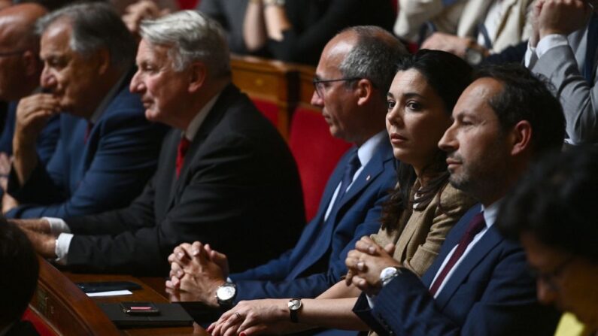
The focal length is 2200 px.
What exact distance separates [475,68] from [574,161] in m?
1.77

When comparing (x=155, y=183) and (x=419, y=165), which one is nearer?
(x=419, y=165)

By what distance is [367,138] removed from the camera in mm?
5537

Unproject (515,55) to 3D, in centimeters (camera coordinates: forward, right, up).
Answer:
(592, 58, 30)

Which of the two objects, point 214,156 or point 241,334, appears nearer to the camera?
point 241,334

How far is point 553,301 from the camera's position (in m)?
2.87

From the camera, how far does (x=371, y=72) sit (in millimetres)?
5533

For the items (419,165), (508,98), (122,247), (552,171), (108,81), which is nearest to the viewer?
(552,171)

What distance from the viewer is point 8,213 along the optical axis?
7050 mm

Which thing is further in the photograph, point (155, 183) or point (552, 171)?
point (155, 183)

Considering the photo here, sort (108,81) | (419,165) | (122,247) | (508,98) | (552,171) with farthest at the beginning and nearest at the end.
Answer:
(108,81) > (122,247) > (419,165) > (508,98) > (552,171)

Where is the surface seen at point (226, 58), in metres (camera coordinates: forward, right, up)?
(6.41, -0.21, 0.32)

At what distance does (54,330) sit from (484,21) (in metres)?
2.41

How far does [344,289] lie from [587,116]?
663 millimetres

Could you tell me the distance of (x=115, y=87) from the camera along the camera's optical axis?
7326 mm

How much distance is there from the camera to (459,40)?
251 inches

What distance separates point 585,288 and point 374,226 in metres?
2.39

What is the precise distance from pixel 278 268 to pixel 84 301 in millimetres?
1202

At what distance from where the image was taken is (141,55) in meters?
6.47

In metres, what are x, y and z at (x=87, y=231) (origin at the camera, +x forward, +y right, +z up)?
(6.49, -0.62, -0.19)

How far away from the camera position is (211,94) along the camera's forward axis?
20.7 ft

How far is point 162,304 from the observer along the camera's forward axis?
16.0ft

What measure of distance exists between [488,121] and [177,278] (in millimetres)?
1529
